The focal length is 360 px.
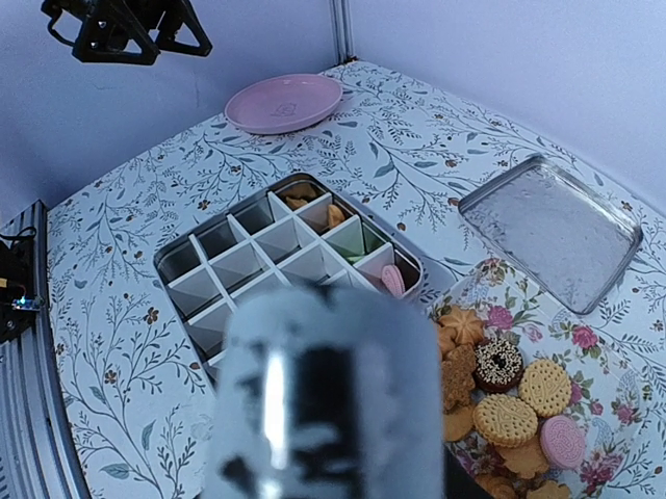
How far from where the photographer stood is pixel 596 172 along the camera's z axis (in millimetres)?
404

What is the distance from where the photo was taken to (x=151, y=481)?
217 millimetres

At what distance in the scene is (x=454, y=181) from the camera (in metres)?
0.411

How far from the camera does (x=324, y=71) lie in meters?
0.752

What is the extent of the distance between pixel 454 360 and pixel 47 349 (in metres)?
0.421

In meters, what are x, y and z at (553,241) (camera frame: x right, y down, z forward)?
(0.237, -0.006, 0.333)

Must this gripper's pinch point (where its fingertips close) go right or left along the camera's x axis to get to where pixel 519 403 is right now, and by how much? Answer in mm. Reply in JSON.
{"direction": "right", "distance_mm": 136}

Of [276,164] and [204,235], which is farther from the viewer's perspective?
[276,164]

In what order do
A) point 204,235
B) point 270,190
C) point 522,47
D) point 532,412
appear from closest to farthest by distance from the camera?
1. point 532,412
2. point 204,235
3. point 270,190
4. point 522,47

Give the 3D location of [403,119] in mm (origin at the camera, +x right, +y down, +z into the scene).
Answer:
(107, -198, 517)

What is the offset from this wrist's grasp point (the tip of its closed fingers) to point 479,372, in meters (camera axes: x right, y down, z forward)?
(0.107, 0.042, 0.146)

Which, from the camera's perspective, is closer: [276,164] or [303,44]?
[276,164]

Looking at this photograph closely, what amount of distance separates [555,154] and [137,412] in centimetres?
59.7

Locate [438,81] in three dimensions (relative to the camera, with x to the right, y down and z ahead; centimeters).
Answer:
(19.6, -31.1, 59.7)

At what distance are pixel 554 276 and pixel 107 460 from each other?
0.452m

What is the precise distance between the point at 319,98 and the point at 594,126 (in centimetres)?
44.4

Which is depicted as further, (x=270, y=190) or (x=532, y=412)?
(x=270, y=190)

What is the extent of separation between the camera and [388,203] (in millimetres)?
397

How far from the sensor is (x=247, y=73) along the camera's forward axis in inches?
25.45

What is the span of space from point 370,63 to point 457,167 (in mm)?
396

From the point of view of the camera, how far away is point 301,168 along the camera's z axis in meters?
0.455

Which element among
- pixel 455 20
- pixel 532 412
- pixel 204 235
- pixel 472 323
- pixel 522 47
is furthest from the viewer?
pixel 455 20

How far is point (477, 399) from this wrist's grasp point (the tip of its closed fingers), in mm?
194

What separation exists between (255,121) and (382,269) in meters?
0.384

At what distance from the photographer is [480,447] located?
0.215 m

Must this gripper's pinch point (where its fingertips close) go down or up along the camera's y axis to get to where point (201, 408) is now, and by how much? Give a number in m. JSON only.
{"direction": "down", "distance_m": 0.082}

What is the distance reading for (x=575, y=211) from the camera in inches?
14.08
